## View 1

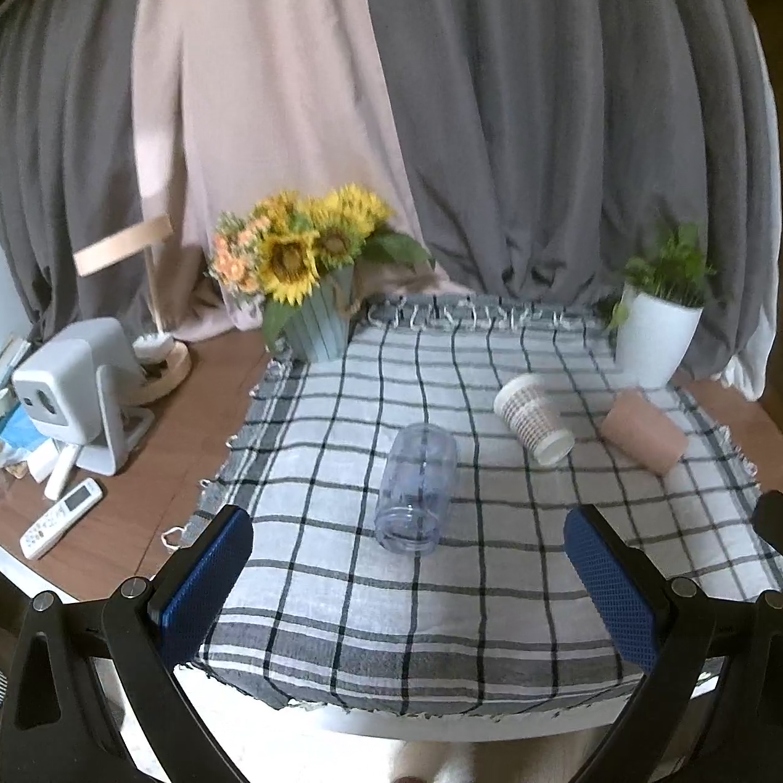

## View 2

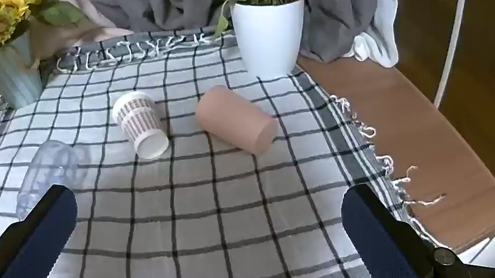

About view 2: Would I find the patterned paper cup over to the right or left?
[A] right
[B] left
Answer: [B] left
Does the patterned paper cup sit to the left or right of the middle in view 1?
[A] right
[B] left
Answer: [A] right
